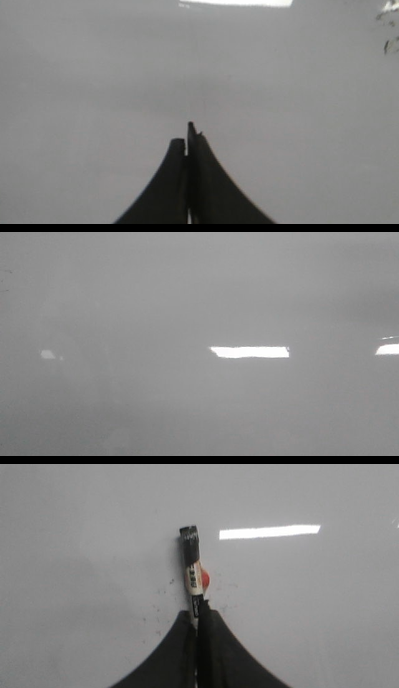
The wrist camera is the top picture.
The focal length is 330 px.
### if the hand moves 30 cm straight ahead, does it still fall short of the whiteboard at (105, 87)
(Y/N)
N.

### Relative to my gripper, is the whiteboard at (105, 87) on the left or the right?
left

